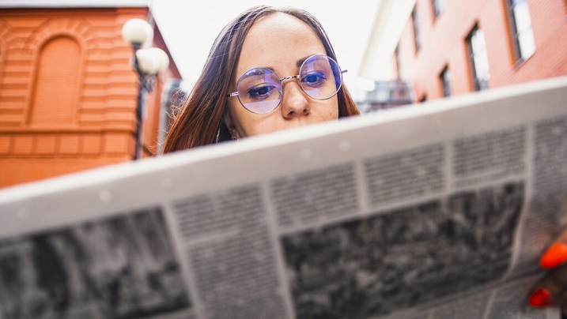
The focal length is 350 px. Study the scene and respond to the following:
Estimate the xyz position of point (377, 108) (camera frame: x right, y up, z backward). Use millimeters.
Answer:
(2628, 1424, -9672)

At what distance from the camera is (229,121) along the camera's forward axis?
1159 mm

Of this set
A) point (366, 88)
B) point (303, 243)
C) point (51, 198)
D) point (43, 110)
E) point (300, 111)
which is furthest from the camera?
point (366, 88)

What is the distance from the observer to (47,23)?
725 cm

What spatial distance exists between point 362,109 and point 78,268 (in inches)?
367

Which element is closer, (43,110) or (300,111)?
(300,111)

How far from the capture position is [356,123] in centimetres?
41

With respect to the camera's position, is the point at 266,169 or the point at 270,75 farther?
the point at 270,75

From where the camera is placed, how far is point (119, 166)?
38 cm

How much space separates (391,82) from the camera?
10.0m

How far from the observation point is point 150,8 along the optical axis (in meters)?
7.32

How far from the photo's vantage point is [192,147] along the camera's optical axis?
110 cm

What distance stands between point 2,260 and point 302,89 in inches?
30.9

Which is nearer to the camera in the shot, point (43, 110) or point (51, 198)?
point (51, 198)

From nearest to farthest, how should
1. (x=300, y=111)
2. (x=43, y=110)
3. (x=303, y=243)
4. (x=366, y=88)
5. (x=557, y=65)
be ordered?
1. (x=303, y=243)
2. (x=300, y=111)
3. (x=557, y=65)
4. (x=43, y=110)
5. (x=366, y=88)

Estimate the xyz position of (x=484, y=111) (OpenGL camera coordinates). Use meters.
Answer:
(0.25, 0.06, -0.43)

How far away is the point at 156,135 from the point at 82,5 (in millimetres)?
3241

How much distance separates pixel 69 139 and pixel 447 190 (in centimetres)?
767

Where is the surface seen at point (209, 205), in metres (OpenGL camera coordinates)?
(-0.09, -0.05, -0.40)

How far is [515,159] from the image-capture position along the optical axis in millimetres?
453

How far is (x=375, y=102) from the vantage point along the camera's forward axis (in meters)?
9.59

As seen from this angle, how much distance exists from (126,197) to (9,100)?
8.53 metres

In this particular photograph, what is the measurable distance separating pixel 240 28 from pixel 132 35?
2965 millimetres
